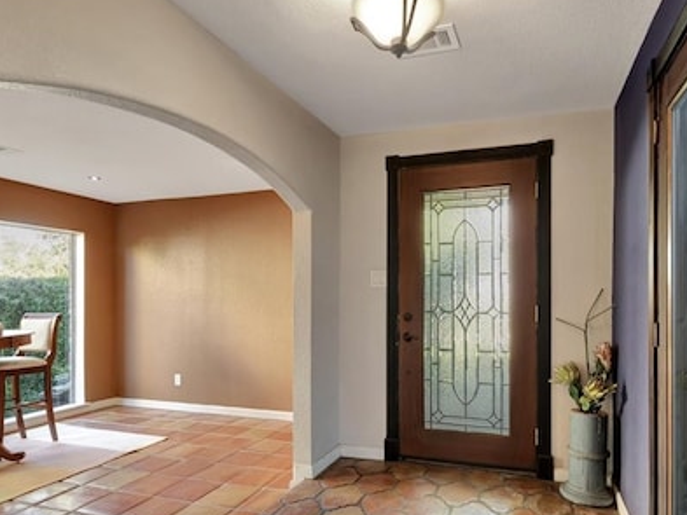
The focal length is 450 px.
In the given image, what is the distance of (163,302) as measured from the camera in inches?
218

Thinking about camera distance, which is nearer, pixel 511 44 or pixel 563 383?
pixel 511 44

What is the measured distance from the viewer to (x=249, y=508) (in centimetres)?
262

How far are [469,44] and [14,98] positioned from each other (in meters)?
2.63

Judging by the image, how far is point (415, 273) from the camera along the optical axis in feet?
10.6

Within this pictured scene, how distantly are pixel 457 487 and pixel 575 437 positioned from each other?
0.80 meters

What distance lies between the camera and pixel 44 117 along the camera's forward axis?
10.6 feet

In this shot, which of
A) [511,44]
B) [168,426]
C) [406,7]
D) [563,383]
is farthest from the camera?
[168,426]

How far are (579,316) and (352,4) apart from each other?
2277 millimetres

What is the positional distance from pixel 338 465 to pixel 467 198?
2145 mm

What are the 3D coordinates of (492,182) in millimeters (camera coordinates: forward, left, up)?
(3094, -1054, 513)

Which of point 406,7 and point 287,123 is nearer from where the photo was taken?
point 406,7

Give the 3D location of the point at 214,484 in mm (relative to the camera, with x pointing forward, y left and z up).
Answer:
(3048, 863, -1561)

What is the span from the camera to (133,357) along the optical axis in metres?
5.61

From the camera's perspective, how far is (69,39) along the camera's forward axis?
63.9 inches

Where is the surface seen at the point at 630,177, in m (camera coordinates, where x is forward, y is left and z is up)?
(2.29, -1.54, 0.42)

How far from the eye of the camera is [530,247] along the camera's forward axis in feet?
9.69

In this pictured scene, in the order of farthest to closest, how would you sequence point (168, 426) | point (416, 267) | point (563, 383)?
point (168, 426)
point (416, 267)
point (563, 383)

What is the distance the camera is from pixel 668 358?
162 cm

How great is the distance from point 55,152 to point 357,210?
8.15ft

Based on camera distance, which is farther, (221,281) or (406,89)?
(221,281)

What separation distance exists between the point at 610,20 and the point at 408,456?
2.88 metres

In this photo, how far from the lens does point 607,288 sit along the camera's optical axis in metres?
2.77
